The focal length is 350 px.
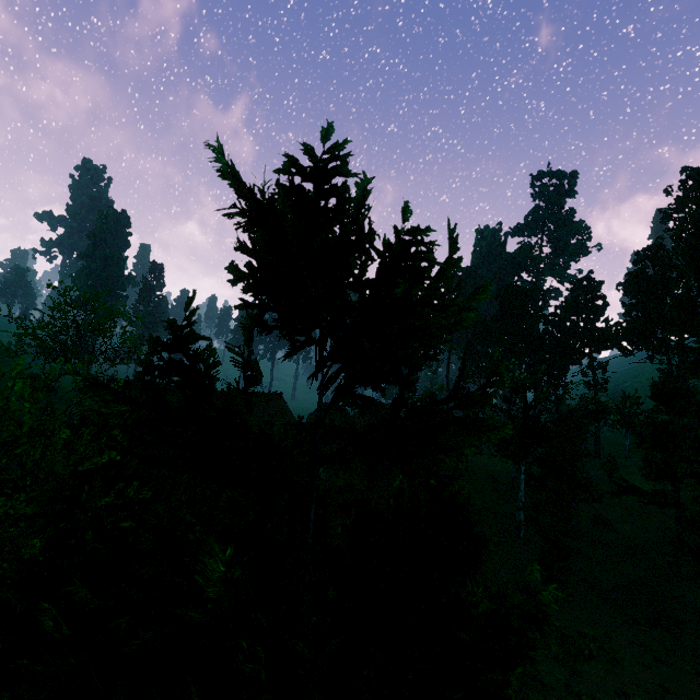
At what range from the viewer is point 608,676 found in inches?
572

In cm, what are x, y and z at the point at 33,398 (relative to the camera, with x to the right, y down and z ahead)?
(-973, 149, 1075)

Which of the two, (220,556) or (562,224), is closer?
(220,556)

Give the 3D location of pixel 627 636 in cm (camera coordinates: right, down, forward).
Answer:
(1378, 1421, 1739)

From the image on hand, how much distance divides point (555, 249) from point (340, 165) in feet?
294

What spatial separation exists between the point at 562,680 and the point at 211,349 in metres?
20.1

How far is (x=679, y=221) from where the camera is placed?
168 feet

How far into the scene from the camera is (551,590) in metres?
3.20

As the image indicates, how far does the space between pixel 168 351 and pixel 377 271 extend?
1375 mm

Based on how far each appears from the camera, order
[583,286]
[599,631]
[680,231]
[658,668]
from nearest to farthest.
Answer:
1. [658,668]
2. [599,631]
3. [680,231]
4. [583,286]

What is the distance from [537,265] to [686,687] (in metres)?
68.1

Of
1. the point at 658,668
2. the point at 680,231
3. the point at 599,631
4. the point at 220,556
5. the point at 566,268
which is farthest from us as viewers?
the point at 566,268

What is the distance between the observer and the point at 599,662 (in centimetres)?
1530

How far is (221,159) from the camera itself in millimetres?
1903

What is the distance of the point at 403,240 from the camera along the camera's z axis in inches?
80.9

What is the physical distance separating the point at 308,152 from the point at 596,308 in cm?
6904

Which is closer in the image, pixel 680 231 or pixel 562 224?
pixel 680 231

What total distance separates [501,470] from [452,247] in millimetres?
51733

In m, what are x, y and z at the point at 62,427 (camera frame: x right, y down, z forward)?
(-6.26, 1.68, 7.63)

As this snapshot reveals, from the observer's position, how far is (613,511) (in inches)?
1421

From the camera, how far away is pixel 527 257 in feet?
243

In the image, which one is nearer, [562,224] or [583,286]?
[583,286]

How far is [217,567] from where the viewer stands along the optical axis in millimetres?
1423
